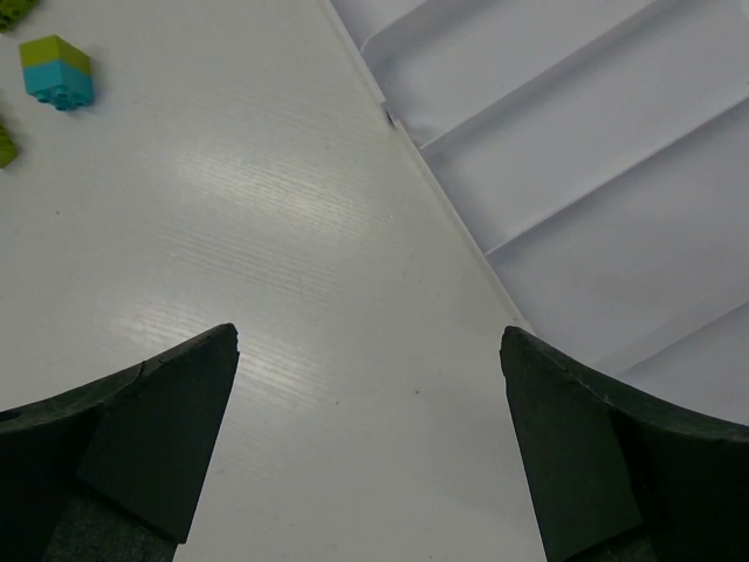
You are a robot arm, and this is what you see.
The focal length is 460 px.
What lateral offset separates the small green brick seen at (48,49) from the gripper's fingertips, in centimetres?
Left by 24.6 centimetres.
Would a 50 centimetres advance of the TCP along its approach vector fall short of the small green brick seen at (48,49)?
No.
